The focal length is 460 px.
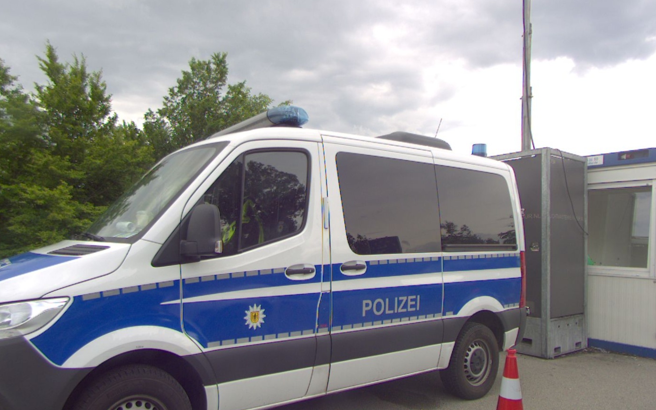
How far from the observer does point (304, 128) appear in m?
3.56

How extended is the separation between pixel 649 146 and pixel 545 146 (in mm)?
1445

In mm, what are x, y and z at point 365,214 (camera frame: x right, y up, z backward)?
(286, -71, -3707)

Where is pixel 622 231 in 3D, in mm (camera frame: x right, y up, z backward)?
(7186, -649, -12060)

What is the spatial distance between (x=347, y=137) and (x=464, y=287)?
1809 millimetres

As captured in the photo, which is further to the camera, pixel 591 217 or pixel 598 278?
pixel 591 217

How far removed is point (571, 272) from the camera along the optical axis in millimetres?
6999

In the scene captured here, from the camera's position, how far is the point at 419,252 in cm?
404

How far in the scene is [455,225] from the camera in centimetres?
405

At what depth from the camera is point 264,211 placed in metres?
4.55

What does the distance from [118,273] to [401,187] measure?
12.8 feet

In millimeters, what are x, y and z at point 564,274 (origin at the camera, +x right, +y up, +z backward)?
(3386, -963, -6945)

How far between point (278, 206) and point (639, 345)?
5.75 meters

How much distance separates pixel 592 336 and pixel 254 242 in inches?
219

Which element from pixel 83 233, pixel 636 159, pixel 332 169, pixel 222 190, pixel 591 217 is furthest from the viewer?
pixel 591 217

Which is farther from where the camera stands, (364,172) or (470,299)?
(470,299)

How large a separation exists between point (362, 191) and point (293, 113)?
2.68 feet

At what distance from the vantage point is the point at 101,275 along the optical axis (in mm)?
2499

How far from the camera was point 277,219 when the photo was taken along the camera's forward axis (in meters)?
3.67

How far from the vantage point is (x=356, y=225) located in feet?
11.7

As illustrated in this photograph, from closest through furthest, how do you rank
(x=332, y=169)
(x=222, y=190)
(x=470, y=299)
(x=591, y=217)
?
1. (x=332, y=169)
2. (x=470, y=299)
3. (x=222, y=190)
4. (x=591, y=217)

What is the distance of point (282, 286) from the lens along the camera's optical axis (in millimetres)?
3155

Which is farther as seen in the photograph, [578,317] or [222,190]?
[578,317]
